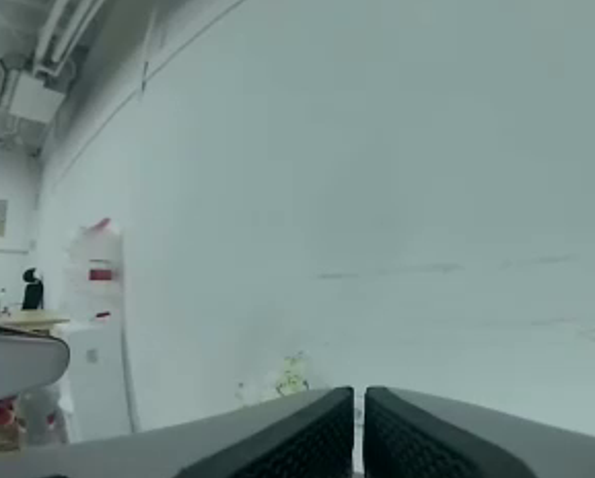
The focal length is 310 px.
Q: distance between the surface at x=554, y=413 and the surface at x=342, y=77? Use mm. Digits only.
883
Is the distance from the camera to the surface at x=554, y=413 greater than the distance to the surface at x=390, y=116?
no
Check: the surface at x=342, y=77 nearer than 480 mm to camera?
no
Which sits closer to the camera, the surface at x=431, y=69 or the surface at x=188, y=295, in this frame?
surface at x=431, y=69
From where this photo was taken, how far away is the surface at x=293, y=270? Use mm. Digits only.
797
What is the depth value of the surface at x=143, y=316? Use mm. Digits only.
1367
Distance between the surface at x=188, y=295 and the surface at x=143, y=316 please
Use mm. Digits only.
421
